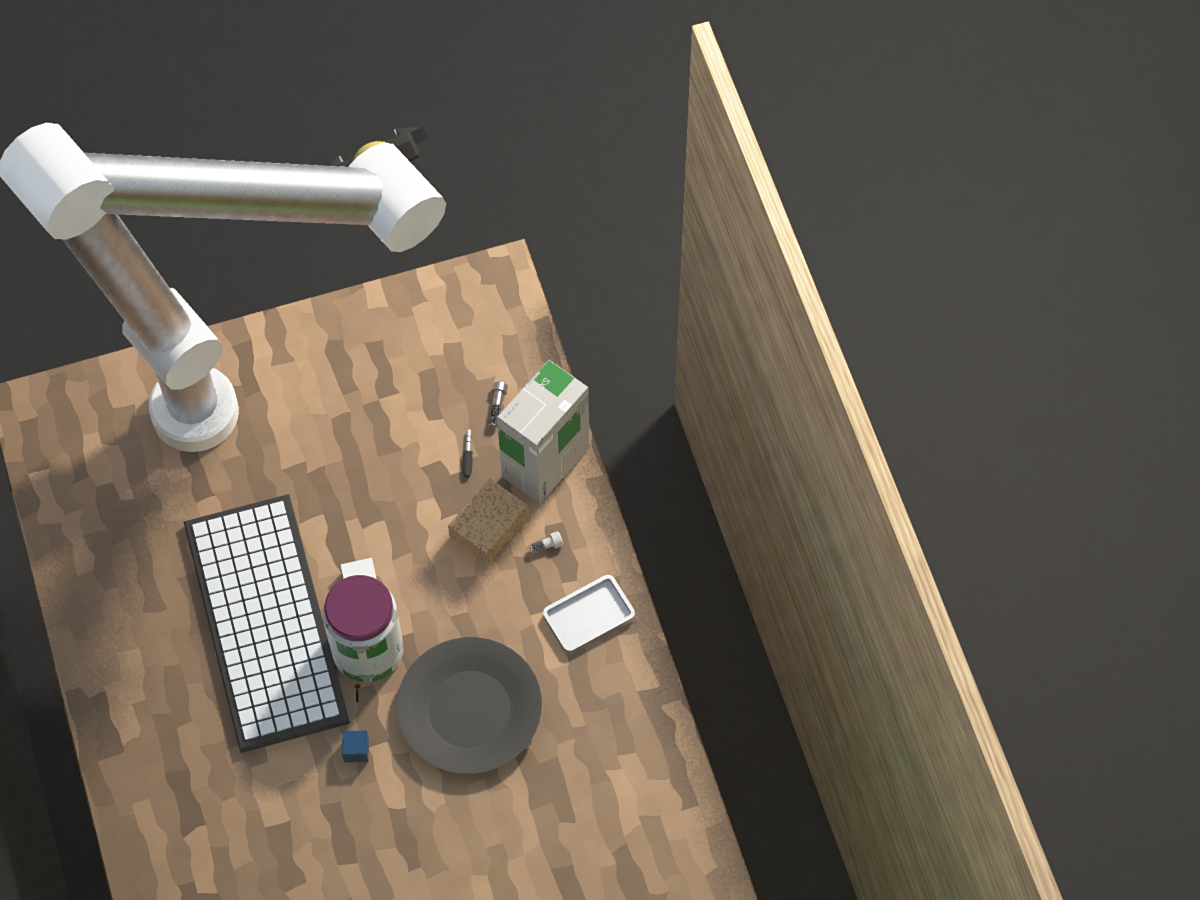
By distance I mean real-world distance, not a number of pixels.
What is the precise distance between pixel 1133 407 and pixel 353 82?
130.7cm

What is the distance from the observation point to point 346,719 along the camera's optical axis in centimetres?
313.5

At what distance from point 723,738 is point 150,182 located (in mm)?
1373

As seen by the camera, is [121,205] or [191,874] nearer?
[121,205]

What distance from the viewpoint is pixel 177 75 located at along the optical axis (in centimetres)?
426.7

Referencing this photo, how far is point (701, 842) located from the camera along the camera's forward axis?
308.3 cm

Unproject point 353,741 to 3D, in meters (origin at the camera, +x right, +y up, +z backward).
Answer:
(-0.282, -0.334, -3.108)

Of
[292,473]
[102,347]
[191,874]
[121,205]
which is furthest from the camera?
[102,347]

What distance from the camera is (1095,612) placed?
3.865m

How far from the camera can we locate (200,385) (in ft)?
10.527

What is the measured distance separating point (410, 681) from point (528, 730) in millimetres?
150

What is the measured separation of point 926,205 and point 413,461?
3.921ft

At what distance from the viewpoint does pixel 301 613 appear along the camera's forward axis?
3.189 m

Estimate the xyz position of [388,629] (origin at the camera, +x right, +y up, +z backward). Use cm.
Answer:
(-23.9, -20.3, -307.0)

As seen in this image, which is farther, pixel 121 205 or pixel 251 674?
pixel 251 674

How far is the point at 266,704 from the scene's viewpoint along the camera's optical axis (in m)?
3.140

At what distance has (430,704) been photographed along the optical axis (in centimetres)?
315.3
